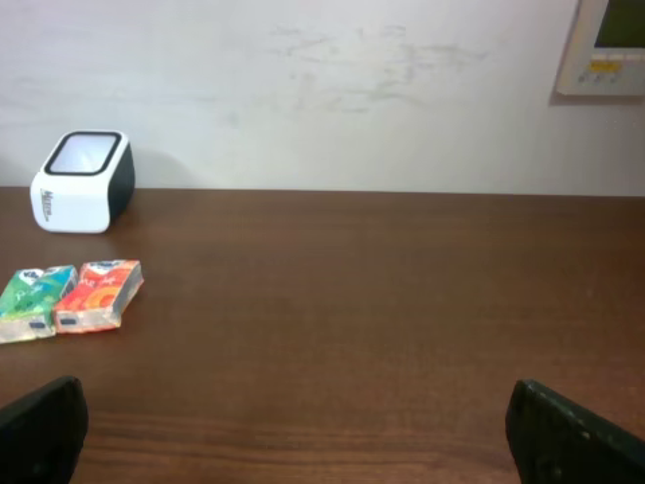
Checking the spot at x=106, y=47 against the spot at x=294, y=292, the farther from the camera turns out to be the spot at x=106, y=47.
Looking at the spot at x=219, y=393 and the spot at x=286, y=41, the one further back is the spot at x=286, y=41.
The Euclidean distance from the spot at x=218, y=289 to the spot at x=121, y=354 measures 108 millimetres.
